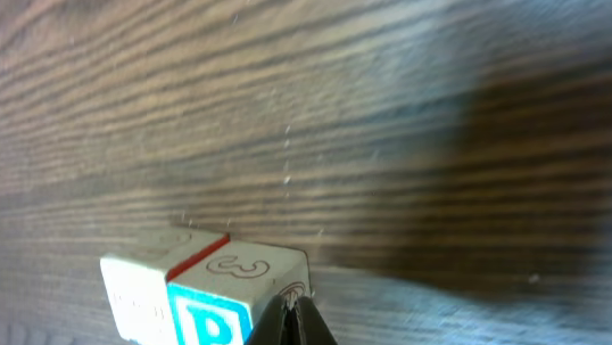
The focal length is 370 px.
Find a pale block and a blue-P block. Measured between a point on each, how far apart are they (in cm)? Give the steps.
Pale block: pixel (134, 269), depth ≈ 11.0 cm
Blue-P block: pixel (213, 319), depth ≈ 9.7 cm
Gap across the image ≈ 2.8 cm
Depth gap = 11.0 − 9.7 = 1.3 cm
Distance = √(gap across the image² + depth gap²) = √(2.8² + 1.3²) = 3.1 cm
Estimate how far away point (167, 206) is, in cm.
14.0
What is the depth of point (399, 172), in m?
0.092
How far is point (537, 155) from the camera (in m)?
0.076
